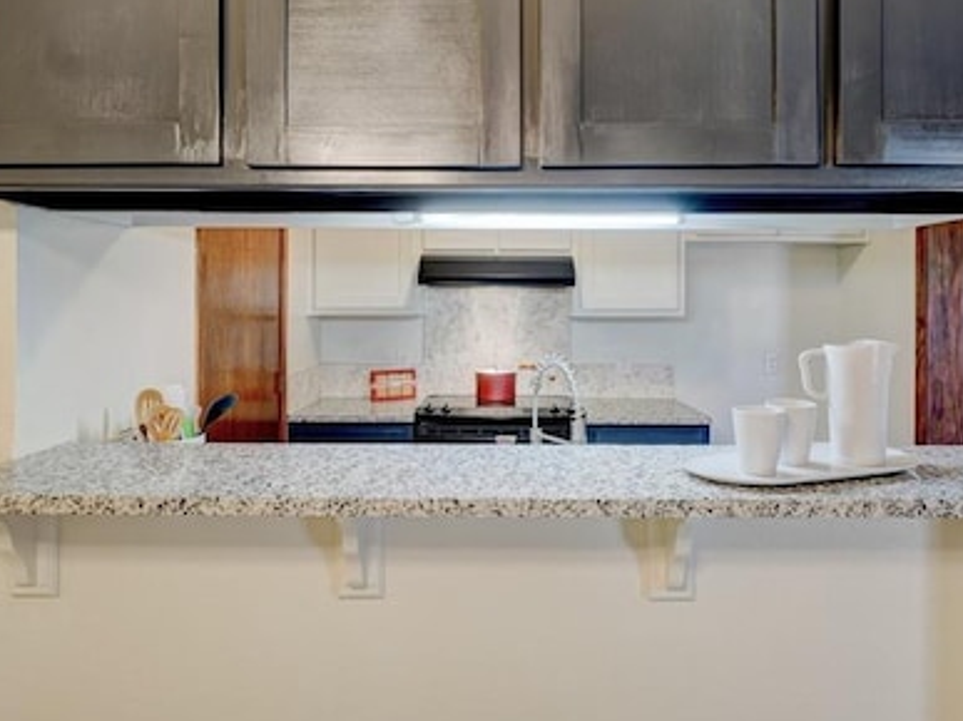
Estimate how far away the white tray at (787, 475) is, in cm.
132.7
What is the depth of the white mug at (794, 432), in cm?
135.8
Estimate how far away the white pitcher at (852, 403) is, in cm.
134.0
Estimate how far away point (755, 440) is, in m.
1.308
